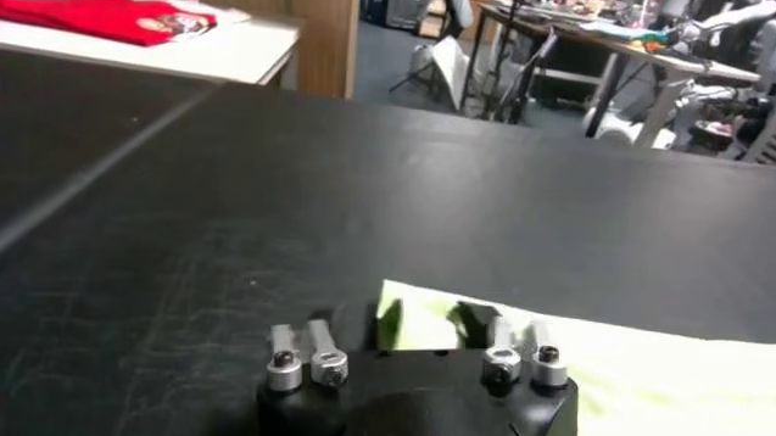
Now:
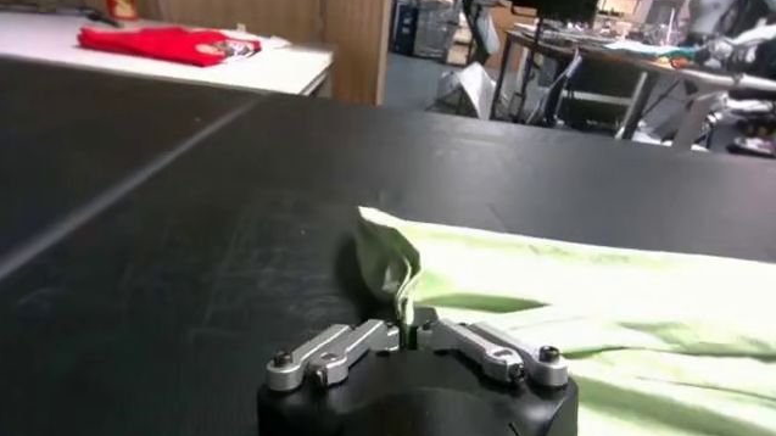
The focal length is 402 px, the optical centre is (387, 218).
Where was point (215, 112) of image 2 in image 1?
[156, 109]
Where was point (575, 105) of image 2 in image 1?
[547, 82]
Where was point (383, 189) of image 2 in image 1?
[349, 215]
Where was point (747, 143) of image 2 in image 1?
[707, 126]
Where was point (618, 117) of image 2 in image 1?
[588, 96]
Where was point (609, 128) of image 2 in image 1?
[579, 106]
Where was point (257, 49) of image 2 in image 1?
[212, 24]
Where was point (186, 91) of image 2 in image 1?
[123, 80]
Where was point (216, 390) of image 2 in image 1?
out of view
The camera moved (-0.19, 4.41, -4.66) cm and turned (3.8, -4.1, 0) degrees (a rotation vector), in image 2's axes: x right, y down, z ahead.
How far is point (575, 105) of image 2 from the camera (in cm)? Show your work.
In image 1: (547, 82)
Lens distortion: small
Without the rotation = (547, 82) rotated by (-3.8, 4.1, 0) degrees = (578, 107)
Disparity in x = 578 - 575 = 3 px, too small to triangulate
Estimated depth ≈ 377.8 cm
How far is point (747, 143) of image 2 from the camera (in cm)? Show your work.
In image 1: (707, 126)
Lens distortion: small
Without the rotation = (707, 126) rotated by (-3.8, 4.1, 0) degrees = (752, 149)
Disparity in y = 149 - 143 = 6 px, too small to triangulate
Estimated depth ≈ 271.7 cm
